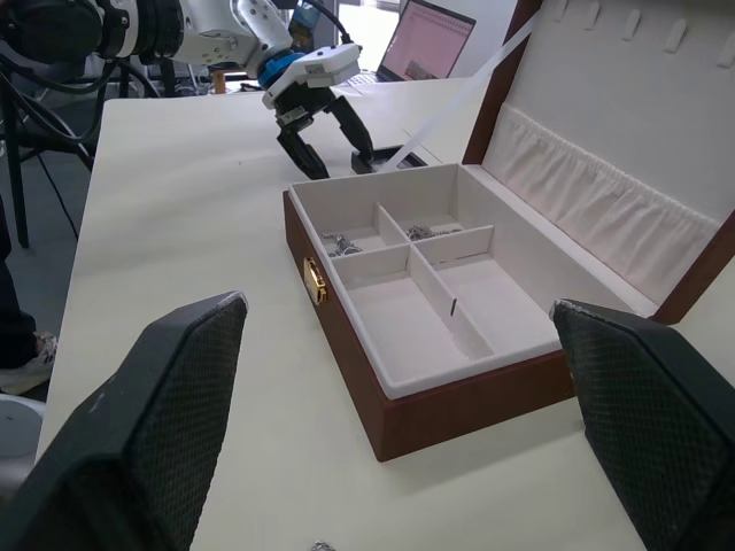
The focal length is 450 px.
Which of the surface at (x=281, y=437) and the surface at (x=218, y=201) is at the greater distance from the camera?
surface at (x=218, y=201)
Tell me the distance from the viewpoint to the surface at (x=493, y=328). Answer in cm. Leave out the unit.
32.3
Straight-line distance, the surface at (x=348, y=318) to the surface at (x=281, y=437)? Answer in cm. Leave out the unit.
7.8
